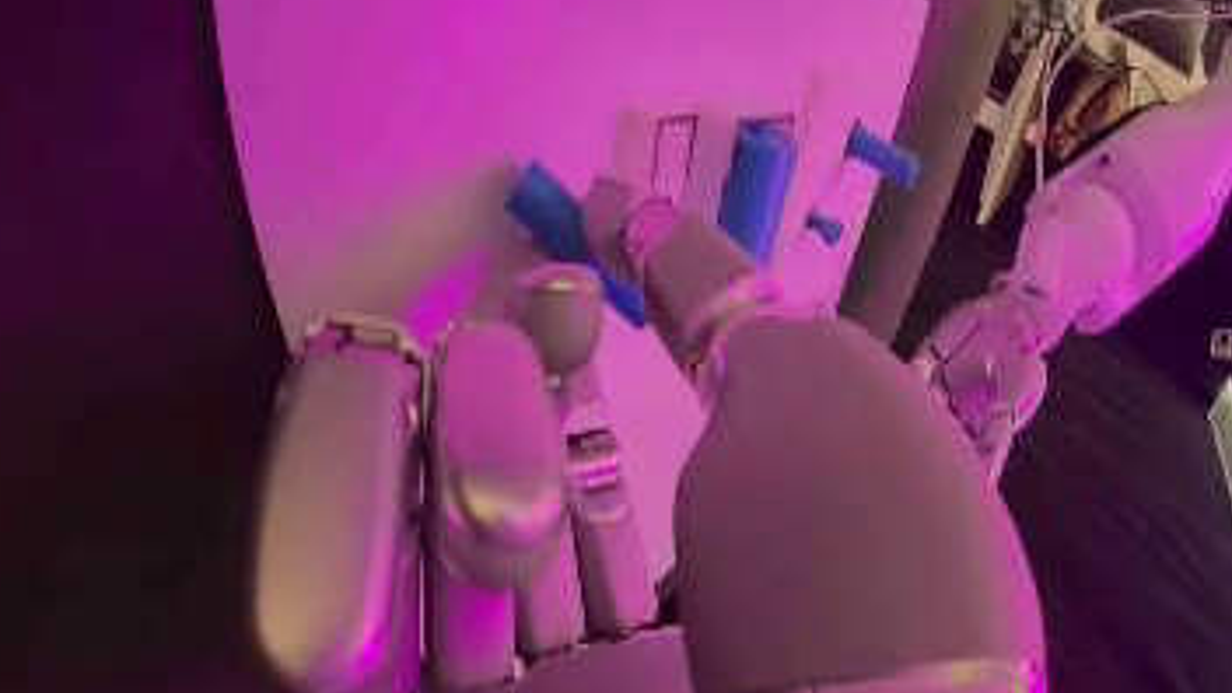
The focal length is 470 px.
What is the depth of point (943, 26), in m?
0.33
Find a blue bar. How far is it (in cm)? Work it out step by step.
Pixel: (761, 162)
Edge pixels: (725, 183), (786, 199)
Size in pixels = √((786 − 725)² + (199 − 183)²) = 63 px
Physical size ≈ 2.4 cm
Depth = focal length × physical size / size in pixels = 470 × 2.4 / 63 = 17.9 cm
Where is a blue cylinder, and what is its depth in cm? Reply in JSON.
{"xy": [890, 162], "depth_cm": 24.5}
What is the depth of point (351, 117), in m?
0.09
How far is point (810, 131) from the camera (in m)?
0.23
